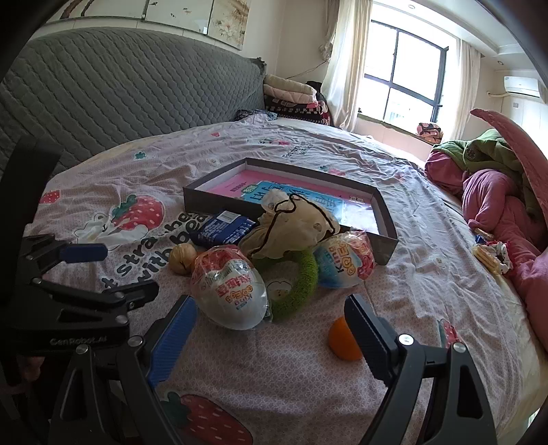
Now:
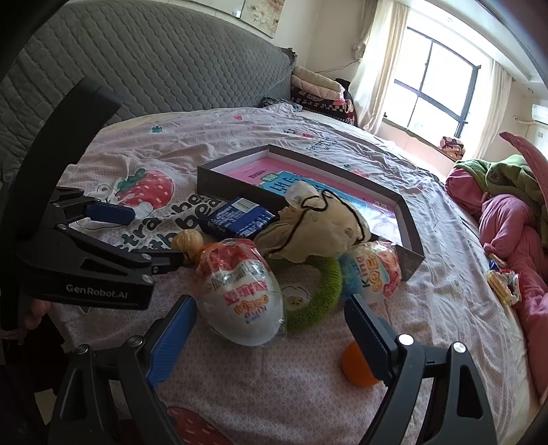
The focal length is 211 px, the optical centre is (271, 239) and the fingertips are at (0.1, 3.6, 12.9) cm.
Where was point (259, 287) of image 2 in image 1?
[244, 279]
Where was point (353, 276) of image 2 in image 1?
[327, 264]
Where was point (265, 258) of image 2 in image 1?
[249, 258]
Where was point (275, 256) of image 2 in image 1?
[258, 256]
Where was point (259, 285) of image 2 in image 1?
[244, 278]
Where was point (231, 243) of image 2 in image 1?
[218, 249]
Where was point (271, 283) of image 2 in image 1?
[254, 276]
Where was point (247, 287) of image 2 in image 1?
[234, 280]
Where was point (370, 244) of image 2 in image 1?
[341, 235]
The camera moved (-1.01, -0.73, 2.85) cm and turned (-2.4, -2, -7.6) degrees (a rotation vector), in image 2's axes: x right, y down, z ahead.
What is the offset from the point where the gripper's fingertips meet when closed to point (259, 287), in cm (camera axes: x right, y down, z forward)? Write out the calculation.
Match in image 1: (244, 279)
Lens distortion: small
Without the rotation = (244, 279) rotated by (2.4, 2, 7.6) degrees = (247, 266)
Shift in y = 266 - 287 = -21 px
Pixels from centre = 266 - 239 = 27 px
Depth = (focal length * move down - pixels from centre * move ahead) / shift = (211 * (-0.73) - 27 * 2.85) / (-21) = (-154.03 - 76.95) / (-21) = -230.98 / (-21) = 11.0 cm
Right of the camera = (x - centre x) * depth / focal length = (259 - 271) * 11.0 / 211 = -0.6 cm
Down from the camera = (y - centre y) * depth / focal length = (287 - 239) * 11.0 / 211 = 2.5 cm
From the fingertips = (right, down, depth) - fingertips = (-0.6, 2.5, 11.0) - (0.1, 3.6, 12.9) = (-0.7, -1.1, -1.9) cm
Would closing now pinch that exact spot? maybe
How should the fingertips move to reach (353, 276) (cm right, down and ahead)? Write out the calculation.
Match in image 1: (327, 264)
Lens distortion: too large to triangulate
Estimated depth ≈ 15.6 cm
Right of the camera ≈ 6.5 cm
Down from the camera ≈ 2.9 cm
From the fingertips = (right, down, depth) - fingertips = (6.5, 2.9, 15.6) - (0.1, 3.6, 12.9) = (6.4, -0.7, 2.7) cm
Would closing now pinch that exact spot? no
